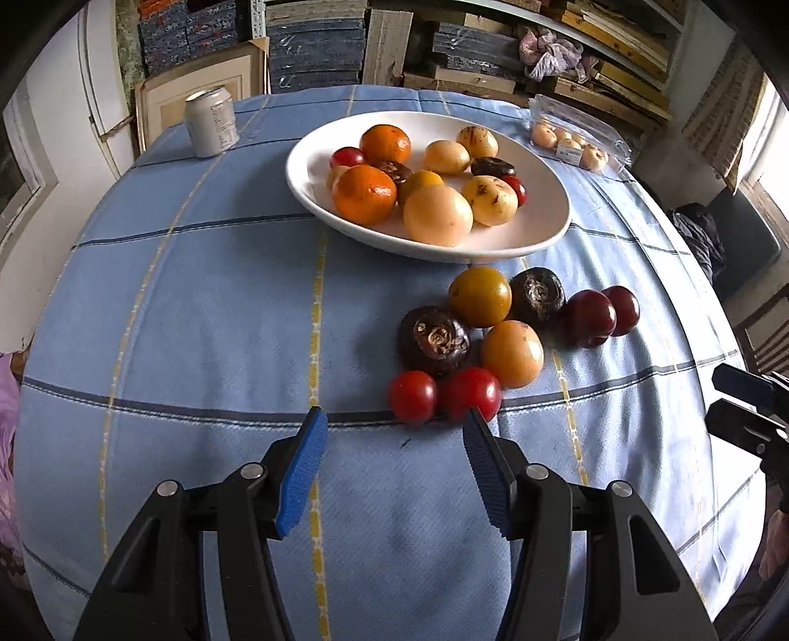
<question>Depth estimate for the small red tomato near column 412, row 392, please. Report lengths in centimetres.</question>
<answer>14.5</answer>
<question>Depth reading at the drink can? Report lengths in centimetres.</question>
<answer>23.1</answer>
<question>Is the width of the small red tomato near column 412, row 392 above 1 centimeter? (yes/no)</question>
<answer>Yes</answer>
<question>Need depth of the white plate from the camera. Report lengths in centimetres.</question>
<answer>22.5</answer>
